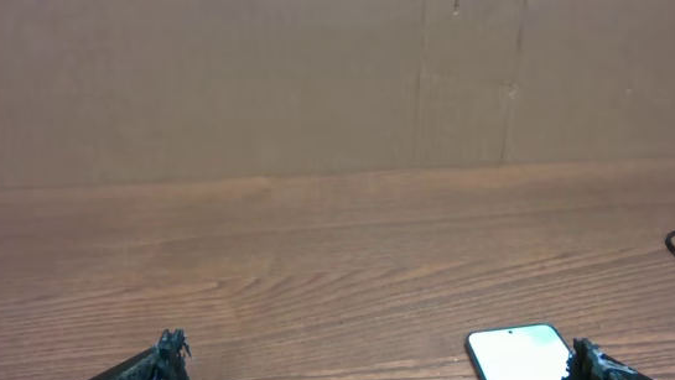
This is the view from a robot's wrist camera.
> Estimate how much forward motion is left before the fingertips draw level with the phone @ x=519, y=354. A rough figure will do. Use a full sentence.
Counting only the direction the gripper points, the phone @ x=519, y=354 is ahead of the jaw tips by 0.16 m.
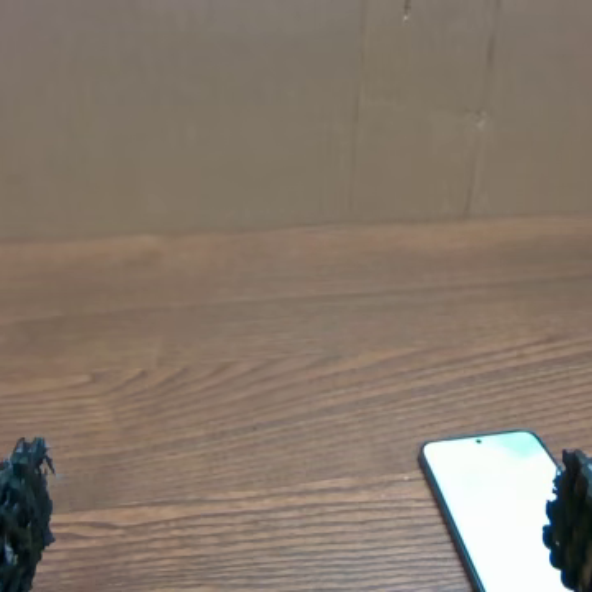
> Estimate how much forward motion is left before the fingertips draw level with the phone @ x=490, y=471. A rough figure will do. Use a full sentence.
Counting only the direction the gripper points, the phone @ x=490, y=471 is ahead of the jaw tips by 0.16 m.
